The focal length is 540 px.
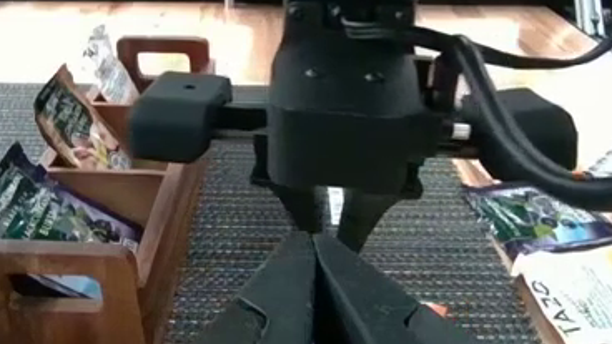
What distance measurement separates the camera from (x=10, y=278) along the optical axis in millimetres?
220

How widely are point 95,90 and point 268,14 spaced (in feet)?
1.18

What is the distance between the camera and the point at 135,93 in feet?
1.27

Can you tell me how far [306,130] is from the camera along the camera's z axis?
7.03 inches

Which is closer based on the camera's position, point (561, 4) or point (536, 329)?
point (536, 329)

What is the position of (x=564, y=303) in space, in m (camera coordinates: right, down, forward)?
(0.131, 0.067, 0.282)

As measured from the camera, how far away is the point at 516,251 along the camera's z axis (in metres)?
0.31

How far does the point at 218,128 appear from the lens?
0.817 ft

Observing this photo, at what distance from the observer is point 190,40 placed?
1.297ft

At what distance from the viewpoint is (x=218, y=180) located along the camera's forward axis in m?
0.36

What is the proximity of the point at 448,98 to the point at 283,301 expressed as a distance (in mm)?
153

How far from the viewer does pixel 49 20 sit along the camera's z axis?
2.018 ft

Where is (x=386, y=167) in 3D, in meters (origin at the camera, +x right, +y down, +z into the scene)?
(0.027, -0.002, 0.183)

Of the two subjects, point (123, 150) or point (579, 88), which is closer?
point (123, 150)

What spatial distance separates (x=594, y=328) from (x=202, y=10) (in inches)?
21.84

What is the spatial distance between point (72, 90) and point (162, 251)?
132 mm

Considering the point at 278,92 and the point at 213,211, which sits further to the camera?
the point at 213,211
